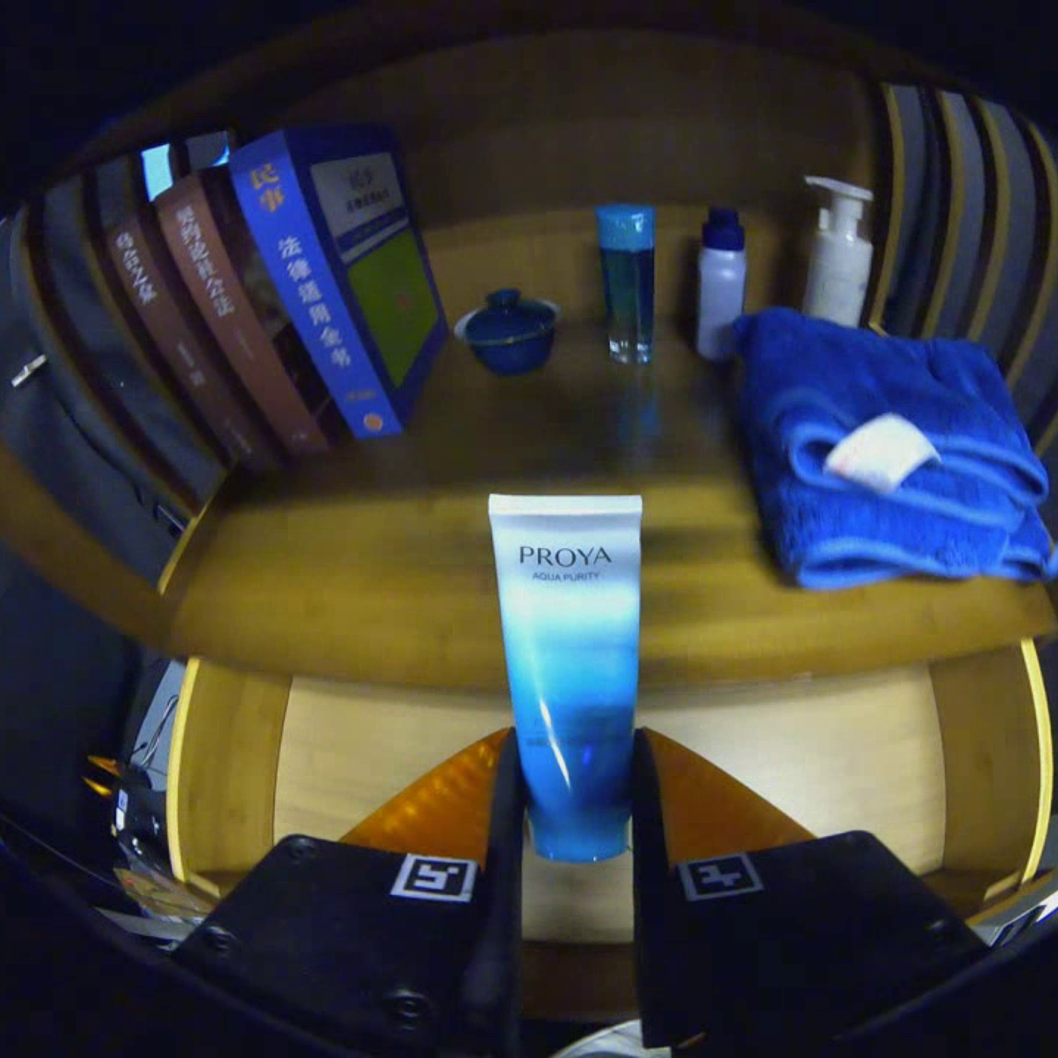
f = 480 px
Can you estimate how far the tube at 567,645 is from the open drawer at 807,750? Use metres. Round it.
I'd say 0.25 m.
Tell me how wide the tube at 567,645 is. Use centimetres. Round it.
The tube at 567,645: about 3 cm.
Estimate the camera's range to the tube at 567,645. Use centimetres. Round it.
11 cm.
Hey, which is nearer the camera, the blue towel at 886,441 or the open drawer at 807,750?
The nearer one is the blue towel.
